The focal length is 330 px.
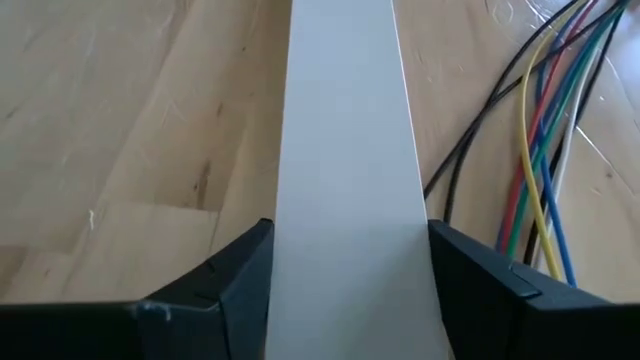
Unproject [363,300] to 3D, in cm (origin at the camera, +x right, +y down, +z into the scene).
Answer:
(1.2, 3.3, 8.8)

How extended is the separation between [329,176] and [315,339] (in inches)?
1.89

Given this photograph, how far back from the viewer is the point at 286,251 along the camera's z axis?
0.309 feet

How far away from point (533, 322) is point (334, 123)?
8.0 centimetres

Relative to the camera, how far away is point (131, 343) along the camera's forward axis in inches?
1.39

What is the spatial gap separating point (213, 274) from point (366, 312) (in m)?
0.043

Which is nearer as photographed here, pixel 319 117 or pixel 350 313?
pixel 350 313

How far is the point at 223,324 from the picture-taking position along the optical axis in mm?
61

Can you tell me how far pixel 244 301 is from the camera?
0.071 meters

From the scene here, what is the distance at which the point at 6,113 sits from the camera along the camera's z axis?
0.484 ft

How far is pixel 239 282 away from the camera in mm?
68

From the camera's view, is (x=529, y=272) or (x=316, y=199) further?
(x=316, y=199)

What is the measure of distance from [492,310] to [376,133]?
64mm

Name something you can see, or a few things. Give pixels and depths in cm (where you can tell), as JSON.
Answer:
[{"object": "cables", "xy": [541, 150]}, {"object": "white flat strip", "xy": [344, 150], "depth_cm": 10.9}]

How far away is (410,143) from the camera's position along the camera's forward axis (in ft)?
0.359

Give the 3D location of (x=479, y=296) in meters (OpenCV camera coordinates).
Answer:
(0.035, 0.026, 0.072)

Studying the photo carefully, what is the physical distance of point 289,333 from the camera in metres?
0.085

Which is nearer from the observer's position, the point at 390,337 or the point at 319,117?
the point at 390,337
